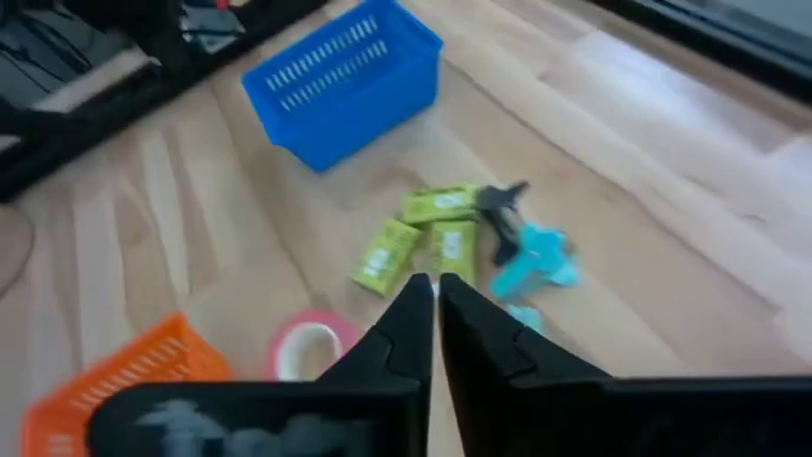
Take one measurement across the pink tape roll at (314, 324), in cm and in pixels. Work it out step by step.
Real size ≈ 6.3 cm
Edges: (268, 362), (348, 321)
Apparent size = √((348 − 268)² + (362 − 321)²) = 90 px
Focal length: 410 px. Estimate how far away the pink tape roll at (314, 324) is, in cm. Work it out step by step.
Distance = focal length × real size ÷ apparent size = 410 × 6.3 ÷ 90 = 28.7 cm
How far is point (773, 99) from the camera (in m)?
0.28
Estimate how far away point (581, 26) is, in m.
0.37
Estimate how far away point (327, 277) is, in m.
0.31
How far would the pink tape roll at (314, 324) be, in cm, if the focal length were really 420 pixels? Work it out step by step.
Distance = focal length × real size ÷ apparent size = 420 × 6.3 ÷ 90 = 29.4 cm
